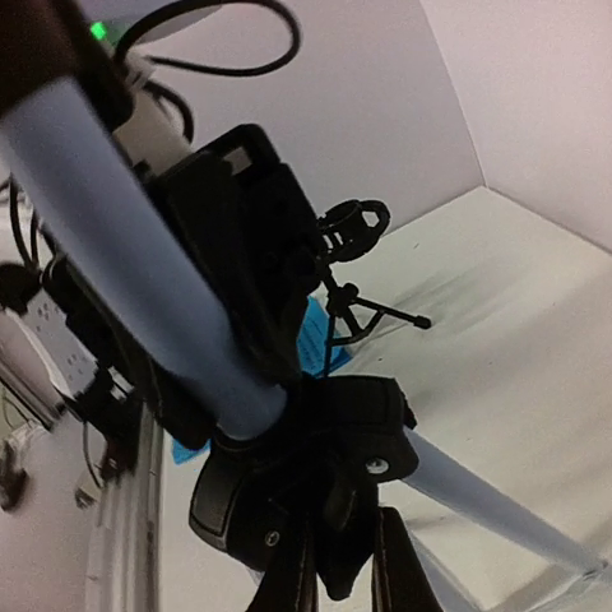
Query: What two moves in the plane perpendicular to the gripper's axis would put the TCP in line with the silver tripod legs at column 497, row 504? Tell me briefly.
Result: Go 0.048 m right and 0.022 m down.
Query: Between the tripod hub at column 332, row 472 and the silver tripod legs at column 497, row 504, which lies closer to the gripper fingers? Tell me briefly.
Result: It's the tripod hub.
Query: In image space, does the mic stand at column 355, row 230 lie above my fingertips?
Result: Yes.
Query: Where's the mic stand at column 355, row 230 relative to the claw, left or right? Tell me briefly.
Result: Right, that's it.
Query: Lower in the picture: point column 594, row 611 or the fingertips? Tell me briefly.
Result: Point column 594, row 611 is lower in the picture.
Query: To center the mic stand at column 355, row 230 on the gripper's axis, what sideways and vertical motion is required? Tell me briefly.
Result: Move 0.011 m right and 0.034 m down.
